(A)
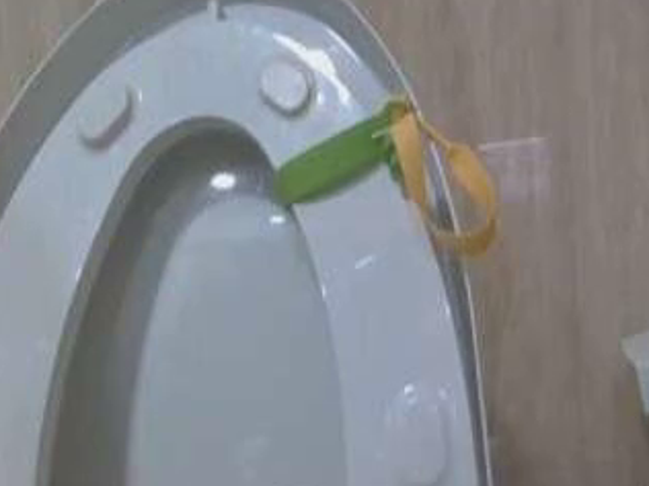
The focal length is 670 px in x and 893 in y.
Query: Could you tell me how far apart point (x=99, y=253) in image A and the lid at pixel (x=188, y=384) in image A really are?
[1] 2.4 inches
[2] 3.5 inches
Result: 2
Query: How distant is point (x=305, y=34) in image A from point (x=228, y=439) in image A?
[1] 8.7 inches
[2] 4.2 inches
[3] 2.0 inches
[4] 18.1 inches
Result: 1
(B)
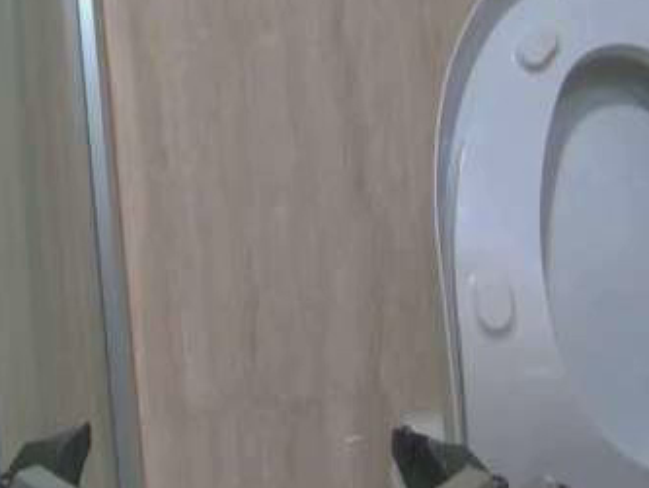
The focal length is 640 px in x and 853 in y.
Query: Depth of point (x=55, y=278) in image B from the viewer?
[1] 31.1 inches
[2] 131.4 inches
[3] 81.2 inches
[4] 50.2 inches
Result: 1
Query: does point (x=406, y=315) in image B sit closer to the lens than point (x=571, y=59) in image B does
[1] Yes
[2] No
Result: 2
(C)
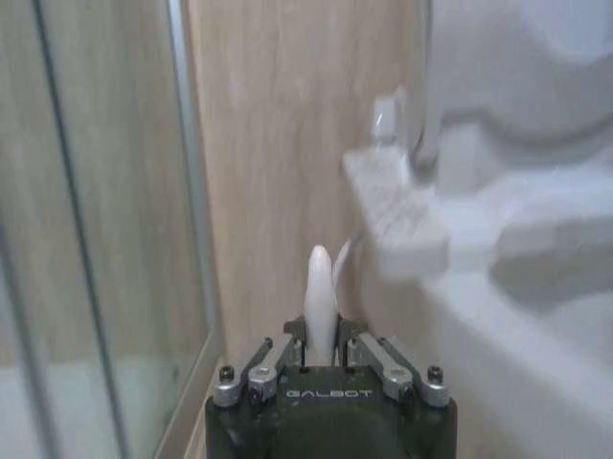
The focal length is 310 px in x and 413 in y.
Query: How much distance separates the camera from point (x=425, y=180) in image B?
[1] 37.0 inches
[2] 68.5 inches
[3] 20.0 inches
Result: 1
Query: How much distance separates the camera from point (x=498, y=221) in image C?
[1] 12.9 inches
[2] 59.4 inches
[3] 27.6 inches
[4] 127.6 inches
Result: 1
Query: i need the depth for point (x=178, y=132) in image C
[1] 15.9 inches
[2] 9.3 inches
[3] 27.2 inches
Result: 3
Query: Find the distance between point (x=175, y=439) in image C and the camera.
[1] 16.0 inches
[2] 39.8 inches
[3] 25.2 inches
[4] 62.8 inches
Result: 3
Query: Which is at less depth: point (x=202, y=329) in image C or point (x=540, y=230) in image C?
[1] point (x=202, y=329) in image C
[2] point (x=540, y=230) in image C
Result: 2
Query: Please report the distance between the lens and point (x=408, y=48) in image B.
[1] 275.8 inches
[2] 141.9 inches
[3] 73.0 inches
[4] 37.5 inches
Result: 4
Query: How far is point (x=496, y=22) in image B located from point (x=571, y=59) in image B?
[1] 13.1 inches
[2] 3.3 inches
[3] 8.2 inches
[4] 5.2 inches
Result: 2
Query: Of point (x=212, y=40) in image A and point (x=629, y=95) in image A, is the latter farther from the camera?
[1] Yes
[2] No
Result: 1
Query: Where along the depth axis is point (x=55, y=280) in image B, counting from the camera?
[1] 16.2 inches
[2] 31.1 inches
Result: 2
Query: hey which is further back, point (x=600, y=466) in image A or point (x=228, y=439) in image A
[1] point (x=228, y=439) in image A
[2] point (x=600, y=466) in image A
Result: 2
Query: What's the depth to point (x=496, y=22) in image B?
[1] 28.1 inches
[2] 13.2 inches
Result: 1
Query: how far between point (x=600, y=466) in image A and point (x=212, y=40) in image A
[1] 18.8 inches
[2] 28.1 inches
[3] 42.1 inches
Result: 1
